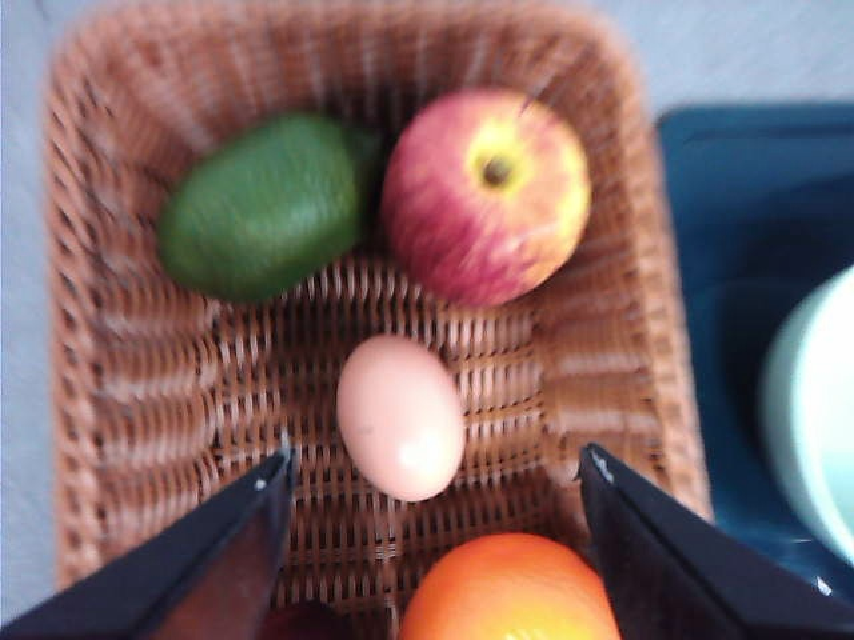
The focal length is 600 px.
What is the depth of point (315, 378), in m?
0.241
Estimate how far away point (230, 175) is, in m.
0.191
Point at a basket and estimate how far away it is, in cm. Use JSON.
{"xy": [120, 387], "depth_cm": 19.3}
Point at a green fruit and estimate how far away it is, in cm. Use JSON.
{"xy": [260, 204], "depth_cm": 19.1}
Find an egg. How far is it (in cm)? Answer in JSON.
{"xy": [400, 415], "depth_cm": 20.4}
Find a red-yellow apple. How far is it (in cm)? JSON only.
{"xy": [486, 192], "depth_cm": 18.7}
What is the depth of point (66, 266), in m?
0.183
